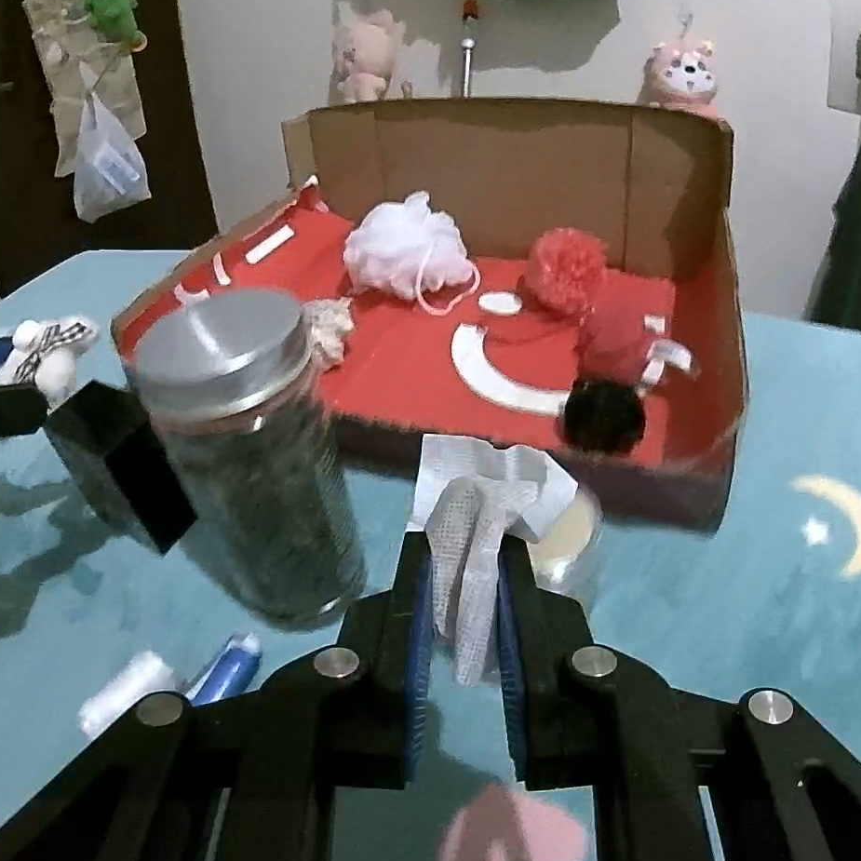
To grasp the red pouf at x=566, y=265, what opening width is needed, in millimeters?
54 mm
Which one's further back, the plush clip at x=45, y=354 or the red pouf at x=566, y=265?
the red pouf
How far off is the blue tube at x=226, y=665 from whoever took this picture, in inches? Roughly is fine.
7 in
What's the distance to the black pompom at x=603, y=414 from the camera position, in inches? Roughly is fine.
11 in
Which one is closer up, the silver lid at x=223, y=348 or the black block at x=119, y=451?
the silver lid
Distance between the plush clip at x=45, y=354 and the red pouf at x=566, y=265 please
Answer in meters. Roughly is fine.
0.31 m
